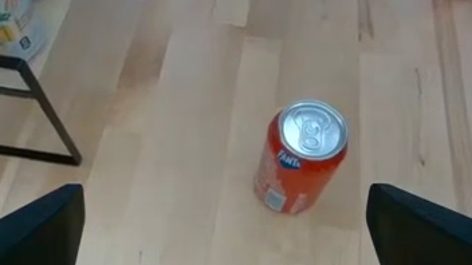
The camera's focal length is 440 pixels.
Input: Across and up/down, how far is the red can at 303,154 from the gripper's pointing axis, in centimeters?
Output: 8.3 cm right, then 7.9 cm down
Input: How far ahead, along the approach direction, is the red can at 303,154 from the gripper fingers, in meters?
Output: about 0.210 m
